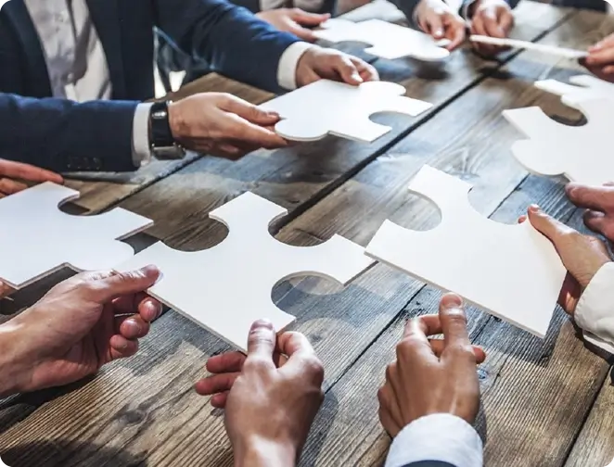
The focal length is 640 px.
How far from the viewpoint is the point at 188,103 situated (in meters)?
1.12

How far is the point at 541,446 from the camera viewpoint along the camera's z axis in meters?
0.66

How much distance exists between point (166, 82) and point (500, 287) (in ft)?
4.54

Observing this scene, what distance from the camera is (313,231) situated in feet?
3.18

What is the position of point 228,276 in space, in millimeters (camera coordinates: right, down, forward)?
(-98, 54, 798)

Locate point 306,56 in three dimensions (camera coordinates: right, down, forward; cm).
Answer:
(0, -36, 130)

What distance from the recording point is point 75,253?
863 millimetres

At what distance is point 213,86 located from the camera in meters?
1.40

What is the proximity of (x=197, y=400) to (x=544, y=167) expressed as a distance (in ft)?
2.26

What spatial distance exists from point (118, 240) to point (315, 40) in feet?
2.94

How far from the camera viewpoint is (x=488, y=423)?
0.68 metres

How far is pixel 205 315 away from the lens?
75cm

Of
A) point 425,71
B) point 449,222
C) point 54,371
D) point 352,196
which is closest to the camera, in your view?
point 54,371

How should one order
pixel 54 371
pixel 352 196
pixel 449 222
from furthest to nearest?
pixel 352 196
pixel 449 222
pixel 54 371

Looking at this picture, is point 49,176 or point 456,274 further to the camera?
point 49,176

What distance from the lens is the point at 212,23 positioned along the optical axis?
1.45 meters

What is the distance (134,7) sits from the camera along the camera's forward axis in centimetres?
144

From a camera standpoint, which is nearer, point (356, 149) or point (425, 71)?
point (356, 149)

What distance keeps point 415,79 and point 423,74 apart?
0.11 feet

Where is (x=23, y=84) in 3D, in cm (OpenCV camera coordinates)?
(-58, -30, 131)

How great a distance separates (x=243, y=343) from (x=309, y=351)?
8cm

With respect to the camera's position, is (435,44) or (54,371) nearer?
(54,371)

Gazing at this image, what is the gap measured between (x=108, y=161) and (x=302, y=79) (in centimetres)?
44
